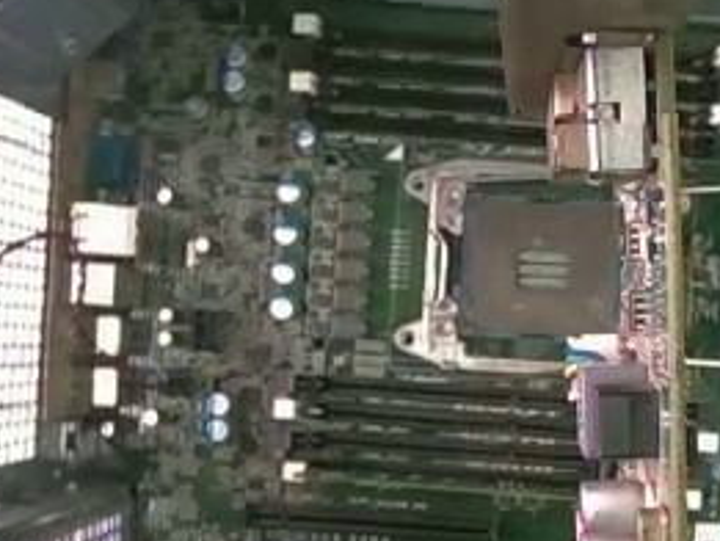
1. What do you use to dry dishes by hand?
A dish towel
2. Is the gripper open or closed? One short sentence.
The gripper's state can't be clearly told from this view.
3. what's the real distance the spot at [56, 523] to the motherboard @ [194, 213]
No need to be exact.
12 cm.
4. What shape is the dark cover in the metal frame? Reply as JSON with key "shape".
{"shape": "square"}
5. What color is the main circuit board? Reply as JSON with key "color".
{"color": "green"}
